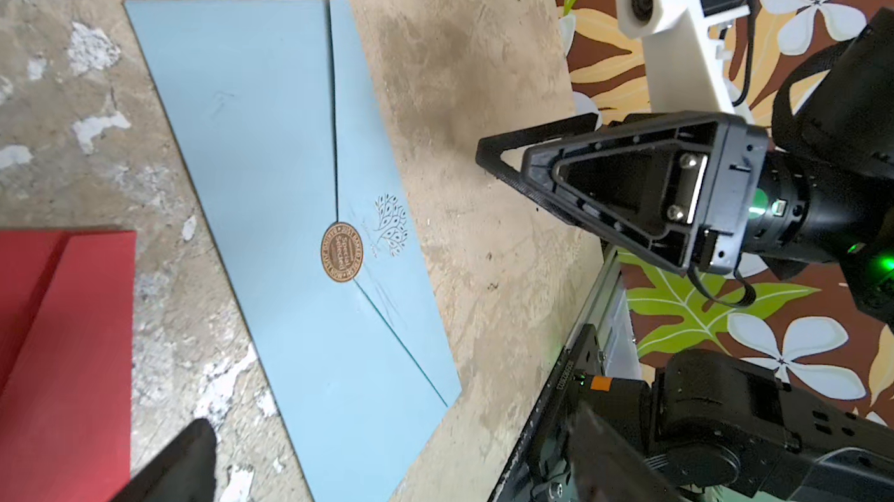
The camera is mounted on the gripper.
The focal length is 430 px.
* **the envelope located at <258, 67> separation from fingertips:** 5.6 inches
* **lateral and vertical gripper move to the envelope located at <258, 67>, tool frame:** left 2.3 inches, up 2.1 inches
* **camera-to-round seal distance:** 8.0 inches
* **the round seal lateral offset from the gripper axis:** left 1.1 inches
